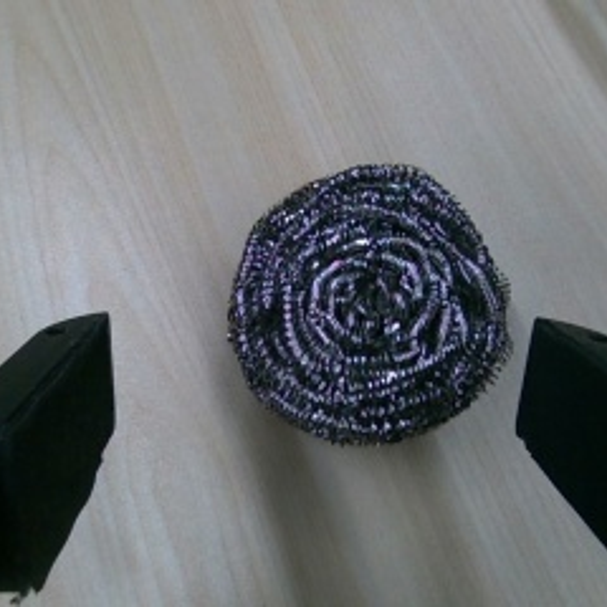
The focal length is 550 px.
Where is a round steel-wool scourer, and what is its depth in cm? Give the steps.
Pixel: (367, 335)
Opposite edges: (298, 190), (428, 427)
Span in pixels = √((428 − 298)² + (427 − 190)²) = 270 px
Real span ≈ 5.5 cm
Depth = focal length × real span ÷ span in pixels = 550 × 5.5 ÷ 270 = 11.2 cm
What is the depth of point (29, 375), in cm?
7.5
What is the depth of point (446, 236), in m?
0.109
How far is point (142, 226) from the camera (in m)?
0.156
